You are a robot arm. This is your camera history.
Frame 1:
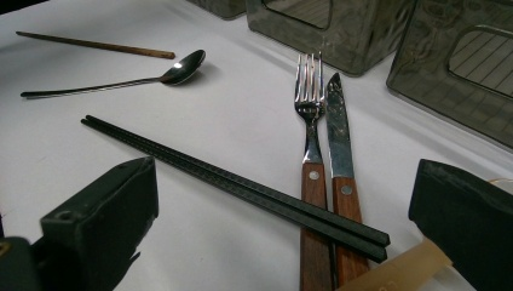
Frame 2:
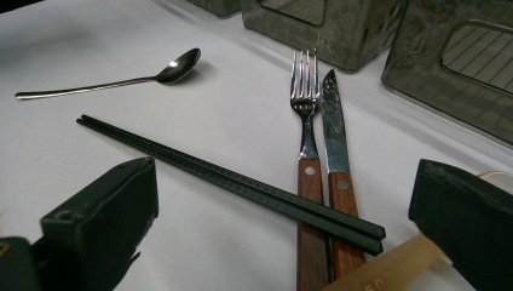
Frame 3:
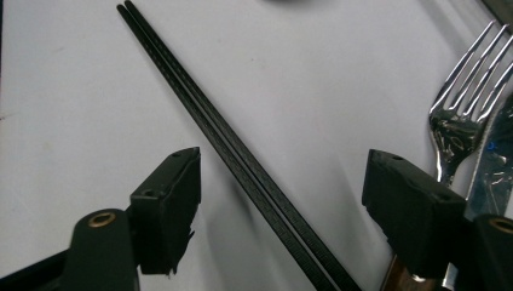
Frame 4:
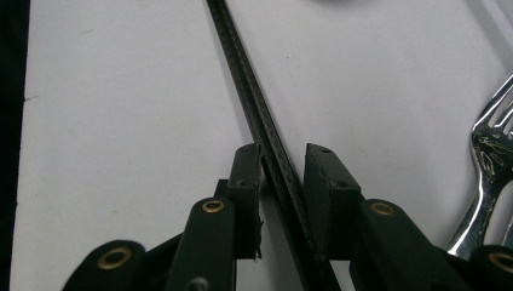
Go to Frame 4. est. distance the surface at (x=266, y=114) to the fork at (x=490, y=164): 9.5 centimeters
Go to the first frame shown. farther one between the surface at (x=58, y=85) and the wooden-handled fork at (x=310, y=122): the surface at (x=58, y=85)
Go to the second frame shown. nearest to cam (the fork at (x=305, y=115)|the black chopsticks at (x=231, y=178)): the black chopsticks
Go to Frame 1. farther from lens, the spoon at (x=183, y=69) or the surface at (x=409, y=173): the spoon at (x=183, y=69)
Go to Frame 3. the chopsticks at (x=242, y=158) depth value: 11.8 centimeters
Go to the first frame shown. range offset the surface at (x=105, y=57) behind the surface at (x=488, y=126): 12.9 centimeters
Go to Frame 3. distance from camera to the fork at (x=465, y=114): 12.0 centimeters
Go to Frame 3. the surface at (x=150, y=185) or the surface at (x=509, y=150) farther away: the surface at (x=509, y=150)
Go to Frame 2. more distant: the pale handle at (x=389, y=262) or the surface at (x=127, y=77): the surface at (x=127, y=77)
